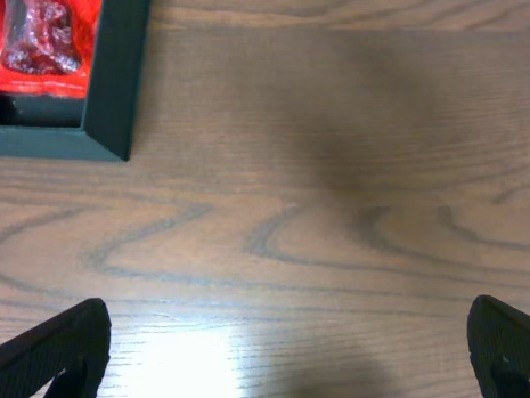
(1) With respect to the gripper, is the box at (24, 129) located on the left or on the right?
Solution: It's left for the box.
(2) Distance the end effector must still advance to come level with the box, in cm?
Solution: 17.7 centimeters in the pointing direction.
